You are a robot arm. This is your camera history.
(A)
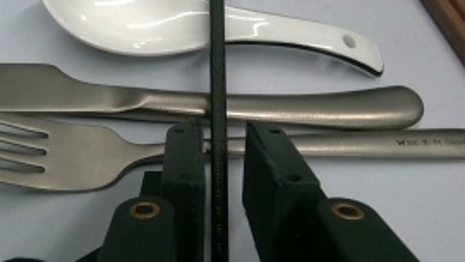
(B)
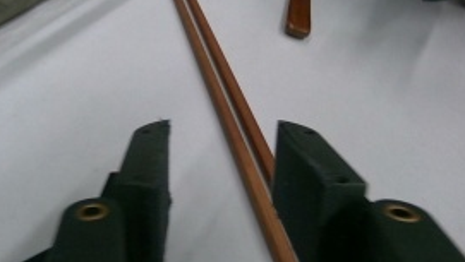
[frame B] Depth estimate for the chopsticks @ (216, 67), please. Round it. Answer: Around 20cm
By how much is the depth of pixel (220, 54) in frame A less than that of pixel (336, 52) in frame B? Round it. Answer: 11cm
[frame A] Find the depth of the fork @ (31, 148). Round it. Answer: Around 11cm
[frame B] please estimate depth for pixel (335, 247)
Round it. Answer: Around 8cm
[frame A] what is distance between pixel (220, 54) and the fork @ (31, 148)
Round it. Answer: Around 7cm
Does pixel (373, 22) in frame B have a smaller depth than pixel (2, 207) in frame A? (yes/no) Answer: No
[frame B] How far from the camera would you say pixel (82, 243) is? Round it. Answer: Around 6cm
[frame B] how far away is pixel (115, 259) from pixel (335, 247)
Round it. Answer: Around 5cm
